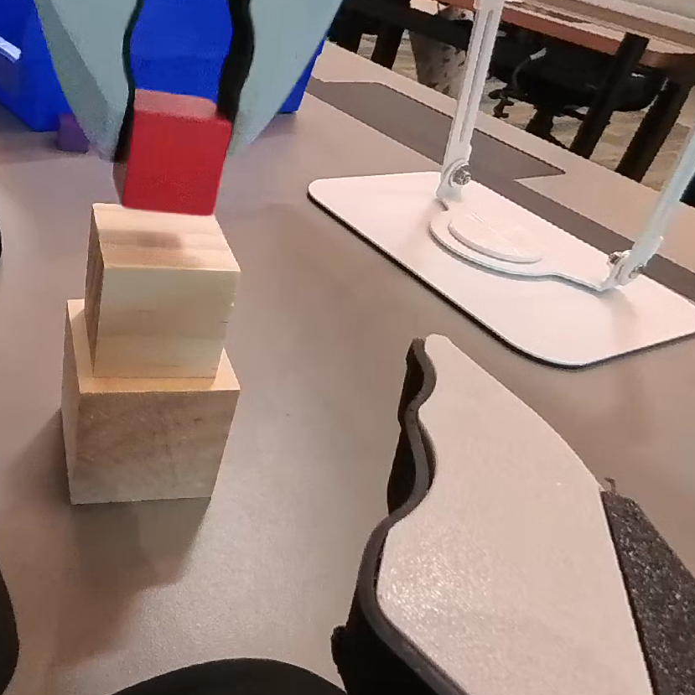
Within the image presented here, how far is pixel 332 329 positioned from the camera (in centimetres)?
35.1

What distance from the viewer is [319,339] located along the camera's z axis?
1.112 feet

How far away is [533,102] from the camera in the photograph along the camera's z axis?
2.204 meters

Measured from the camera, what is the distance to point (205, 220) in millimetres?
207

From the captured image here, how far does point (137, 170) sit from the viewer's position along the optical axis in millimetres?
165
